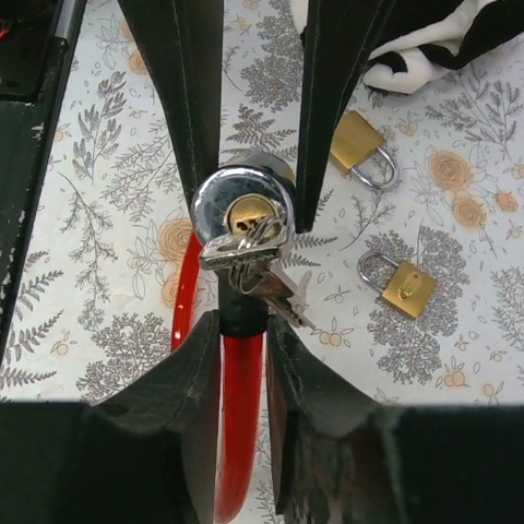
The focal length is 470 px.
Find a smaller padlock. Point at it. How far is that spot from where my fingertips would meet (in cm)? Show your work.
Where the fingertips would meet: at (245, 325), depth ≈ 14.9 cm
Smaller padlock: at (412, 284), depth ≈ 35.6 cm
Ahead = object depth − fingertip depth = 35.6 − 14.9 = 20.7 cm
Right of the fingertips ≈ 12.5 cm
Down from the fingertips ≈ -0.5 cm
Straight-line distance = √(ahead² + right² + down²) = √(20.7² + 12.5² + (-0.5)²) = 24.2 cm
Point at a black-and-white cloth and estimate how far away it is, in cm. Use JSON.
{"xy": [441, 33], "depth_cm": 39.0}
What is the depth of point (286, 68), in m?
0.43
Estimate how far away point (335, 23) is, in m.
0.10
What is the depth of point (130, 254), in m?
0.35
